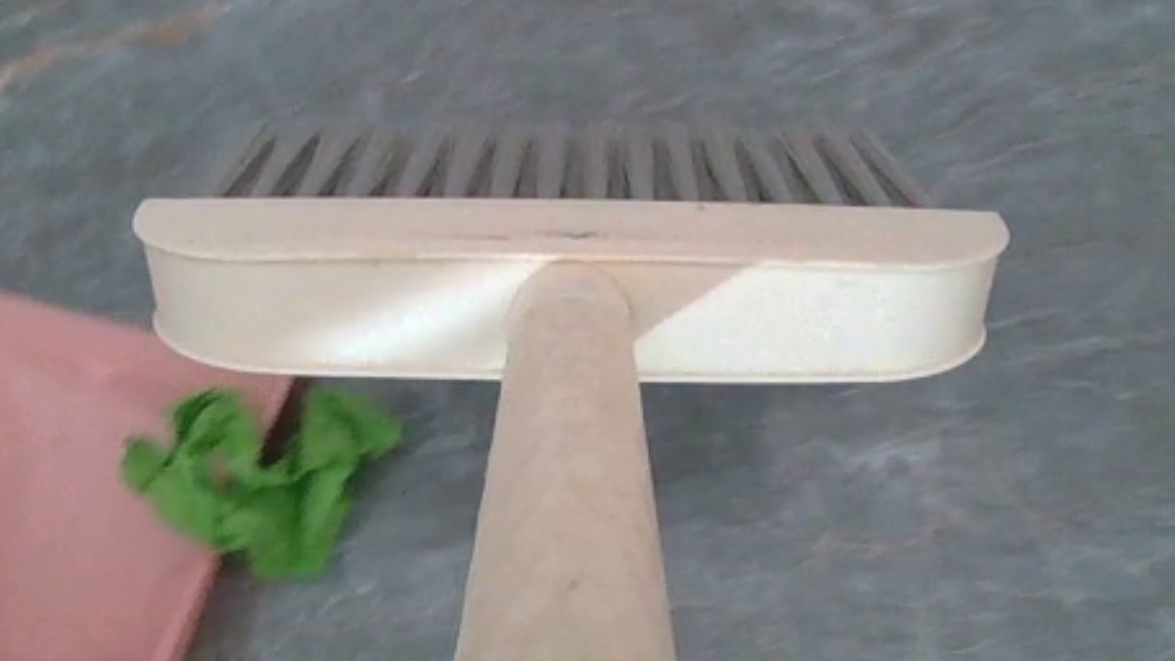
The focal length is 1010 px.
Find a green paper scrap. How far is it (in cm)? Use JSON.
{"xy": [282, 509], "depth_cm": 27.6}
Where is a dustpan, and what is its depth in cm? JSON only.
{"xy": [58, 600], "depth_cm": 29.1}
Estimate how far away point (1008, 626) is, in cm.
28.7
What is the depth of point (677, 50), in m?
0.33
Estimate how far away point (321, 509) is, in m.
0.28
